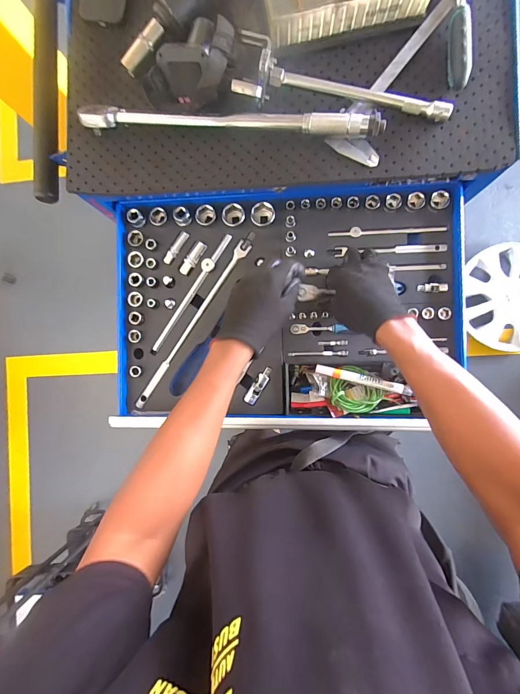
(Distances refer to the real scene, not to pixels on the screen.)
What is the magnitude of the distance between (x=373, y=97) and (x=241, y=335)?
0.40 metres

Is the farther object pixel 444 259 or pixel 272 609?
pixel 444 259

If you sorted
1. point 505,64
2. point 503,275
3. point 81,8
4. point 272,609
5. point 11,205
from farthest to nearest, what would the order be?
point 11,205, point 503,275, point 81,8, point 505,64, point 272,609

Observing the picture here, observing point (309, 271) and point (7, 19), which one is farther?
point (7, 19)

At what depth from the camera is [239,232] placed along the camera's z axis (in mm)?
583

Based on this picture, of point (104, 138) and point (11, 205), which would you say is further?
point (11, 205)

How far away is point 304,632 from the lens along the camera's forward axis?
5.48 inches

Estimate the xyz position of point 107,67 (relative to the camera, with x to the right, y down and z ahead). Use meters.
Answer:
(-0.248, -0.455, 0.529)

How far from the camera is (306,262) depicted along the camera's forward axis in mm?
575

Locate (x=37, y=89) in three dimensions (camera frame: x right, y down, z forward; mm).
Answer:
(-394, -455, 575)

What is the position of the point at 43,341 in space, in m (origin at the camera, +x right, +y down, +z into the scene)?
(-1.285, -0.033, 1.926)

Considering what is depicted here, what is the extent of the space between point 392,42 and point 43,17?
2.027 ft

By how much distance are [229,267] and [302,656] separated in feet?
1.76

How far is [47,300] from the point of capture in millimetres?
1944

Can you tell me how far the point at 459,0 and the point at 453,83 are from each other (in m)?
0.11

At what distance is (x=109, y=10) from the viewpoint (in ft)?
1.72

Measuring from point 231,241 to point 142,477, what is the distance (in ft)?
1.35

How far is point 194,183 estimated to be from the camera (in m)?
0.52

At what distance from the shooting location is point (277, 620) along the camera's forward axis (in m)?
0.15

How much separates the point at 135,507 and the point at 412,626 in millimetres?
273

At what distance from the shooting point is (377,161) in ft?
1.56

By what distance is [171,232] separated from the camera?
1.964 feet

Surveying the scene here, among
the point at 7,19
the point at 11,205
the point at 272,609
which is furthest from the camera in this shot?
the point at 11,205
